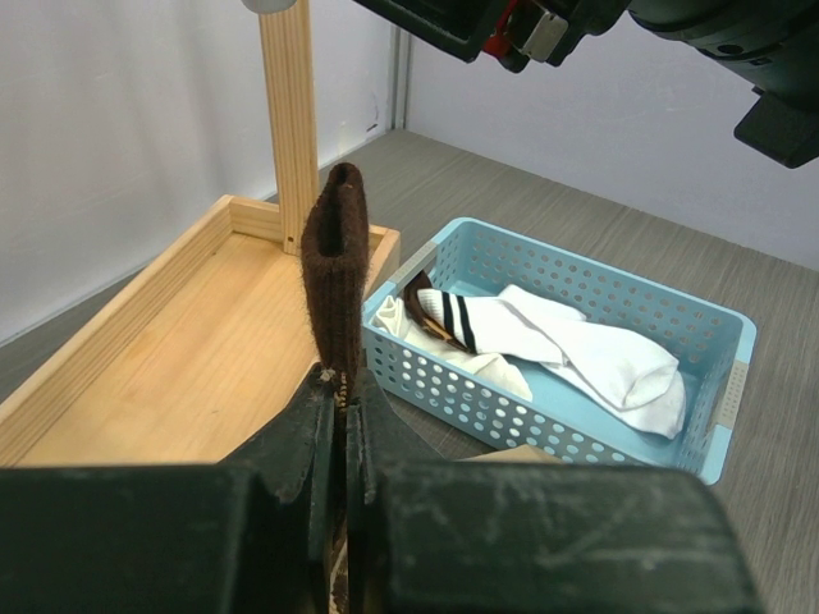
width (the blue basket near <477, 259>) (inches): 11.6
